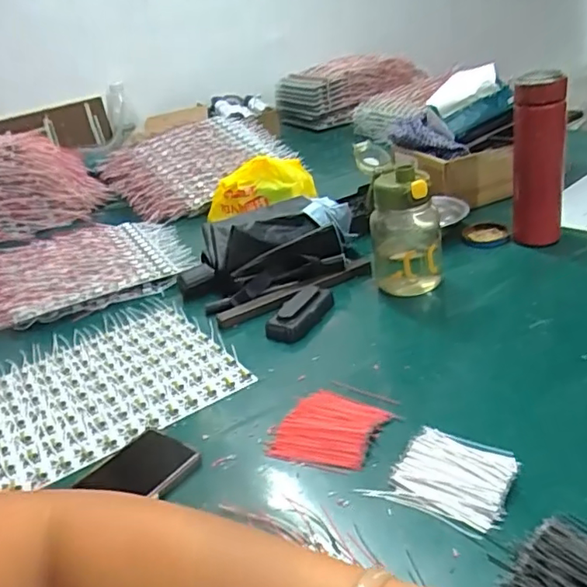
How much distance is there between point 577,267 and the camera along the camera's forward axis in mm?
733

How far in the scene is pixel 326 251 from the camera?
0.805 m

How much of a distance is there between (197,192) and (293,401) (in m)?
0.661

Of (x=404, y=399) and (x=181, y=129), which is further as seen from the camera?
(x=181, y=129)

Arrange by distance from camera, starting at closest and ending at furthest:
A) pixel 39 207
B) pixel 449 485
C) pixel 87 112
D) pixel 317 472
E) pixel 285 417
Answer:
pixel 449 485
pixel 317 472
pixel 285 417
pixel 39 207
pixel 87 112

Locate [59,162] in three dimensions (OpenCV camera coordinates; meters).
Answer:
(-0.489, -0.273, 1.181)

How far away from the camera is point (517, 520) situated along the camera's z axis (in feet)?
1.384

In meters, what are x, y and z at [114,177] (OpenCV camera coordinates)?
(-0.390, -0.253, 1.230)

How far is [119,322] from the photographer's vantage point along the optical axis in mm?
792

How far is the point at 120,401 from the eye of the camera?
2.034ft

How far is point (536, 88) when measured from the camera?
693mm

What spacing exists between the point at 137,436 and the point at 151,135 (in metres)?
0.894

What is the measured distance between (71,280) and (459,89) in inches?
28.04

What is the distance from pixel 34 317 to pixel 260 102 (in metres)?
0.955

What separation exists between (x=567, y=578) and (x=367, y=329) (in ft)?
1.199

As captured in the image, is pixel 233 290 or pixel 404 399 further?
pixel 233 290

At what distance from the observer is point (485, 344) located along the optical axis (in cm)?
62.2

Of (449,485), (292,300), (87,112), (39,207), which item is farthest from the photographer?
(87,112)

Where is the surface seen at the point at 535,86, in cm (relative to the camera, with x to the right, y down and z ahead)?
(29.7, -25.4, 69.3)

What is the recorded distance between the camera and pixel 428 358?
61.4 centimetres

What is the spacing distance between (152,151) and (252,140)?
8.78 inches

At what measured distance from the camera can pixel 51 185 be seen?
1.172 m

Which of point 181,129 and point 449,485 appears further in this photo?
point 181,129
